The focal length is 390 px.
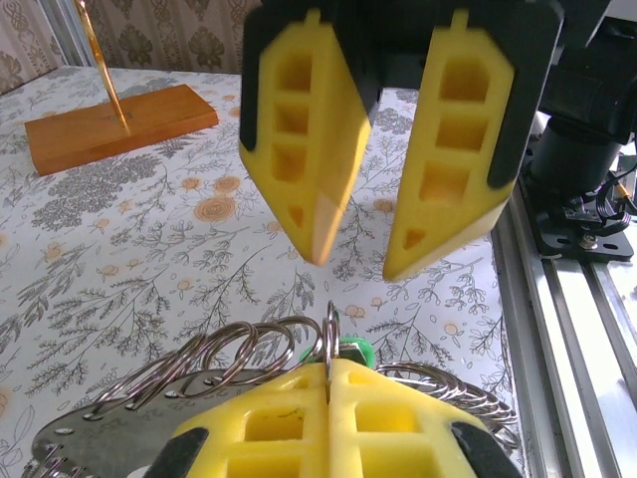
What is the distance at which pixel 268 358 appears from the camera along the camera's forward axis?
0.835 feet

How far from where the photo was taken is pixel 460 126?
0.299ft

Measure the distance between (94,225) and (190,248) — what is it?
10.5cm

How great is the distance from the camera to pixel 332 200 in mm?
118

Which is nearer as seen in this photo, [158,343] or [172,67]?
[158,343]

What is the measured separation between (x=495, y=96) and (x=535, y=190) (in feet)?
1.056

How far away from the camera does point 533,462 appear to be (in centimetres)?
20.5

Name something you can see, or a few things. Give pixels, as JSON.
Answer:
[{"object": "metal ring", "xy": [328, 338]}]

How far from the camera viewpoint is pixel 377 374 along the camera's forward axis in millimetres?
82

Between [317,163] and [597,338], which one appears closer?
[317,163]

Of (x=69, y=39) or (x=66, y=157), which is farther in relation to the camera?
(x=69, y=39)

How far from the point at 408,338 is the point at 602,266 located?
179mm

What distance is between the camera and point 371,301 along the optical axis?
28.7 centimetres

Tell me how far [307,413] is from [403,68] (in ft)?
0.389

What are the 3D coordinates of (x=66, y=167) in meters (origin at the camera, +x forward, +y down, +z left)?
(0.431, -0.081, 0.287)

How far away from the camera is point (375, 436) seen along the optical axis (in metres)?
0.061

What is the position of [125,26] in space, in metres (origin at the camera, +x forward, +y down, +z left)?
(0.687, -0.382, 0.351)

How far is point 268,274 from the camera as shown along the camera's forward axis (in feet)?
1.015
